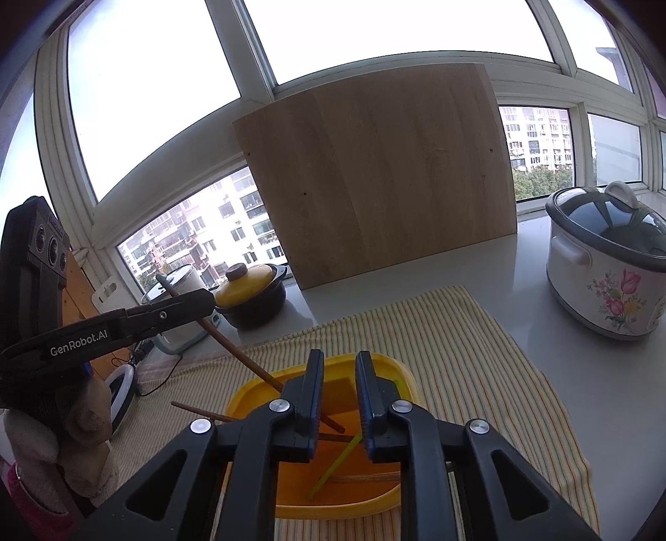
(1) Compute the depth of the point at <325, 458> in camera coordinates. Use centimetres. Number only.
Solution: 21.8
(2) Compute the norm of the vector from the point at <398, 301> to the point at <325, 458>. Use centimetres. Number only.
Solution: 30.1
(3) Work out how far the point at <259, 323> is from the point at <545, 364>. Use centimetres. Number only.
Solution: 51.5
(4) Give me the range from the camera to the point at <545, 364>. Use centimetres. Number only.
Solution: 23.6
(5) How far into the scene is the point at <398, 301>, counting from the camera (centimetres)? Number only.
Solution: 44.9
